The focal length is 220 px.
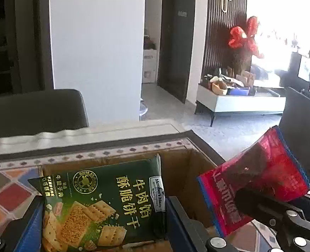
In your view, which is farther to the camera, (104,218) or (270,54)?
(270,54)

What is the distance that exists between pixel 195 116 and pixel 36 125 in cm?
232.3

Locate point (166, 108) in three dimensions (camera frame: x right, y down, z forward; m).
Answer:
(0.157, -0.224, 2.860)

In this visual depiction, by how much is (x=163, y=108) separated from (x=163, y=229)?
9.053ft

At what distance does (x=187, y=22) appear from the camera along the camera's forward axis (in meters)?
2.846

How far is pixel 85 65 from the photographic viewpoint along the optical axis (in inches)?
51.07

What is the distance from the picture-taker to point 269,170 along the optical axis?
13.5 cm

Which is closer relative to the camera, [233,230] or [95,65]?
[233,230]

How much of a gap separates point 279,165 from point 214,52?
2.685 meters

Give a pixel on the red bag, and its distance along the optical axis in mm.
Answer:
(253,180), 144 mm

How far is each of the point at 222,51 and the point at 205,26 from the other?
0.387 m

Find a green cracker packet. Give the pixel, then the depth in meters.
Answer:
(102, 210), 0.106 meters

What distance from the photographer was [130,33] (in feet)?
4.383

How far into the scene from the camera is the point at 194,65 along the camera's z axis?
2749 millimetres

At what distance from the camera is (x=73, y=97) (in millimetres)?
669

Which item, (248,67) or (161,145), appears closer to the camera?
(161,145)

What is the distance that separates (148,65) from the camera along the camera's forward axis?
363.5cm

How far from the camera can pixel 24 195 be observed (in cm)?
37.6

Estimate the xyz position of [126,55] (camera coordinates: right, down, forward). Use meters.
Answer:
(-0.175, -0.471, 1.390)
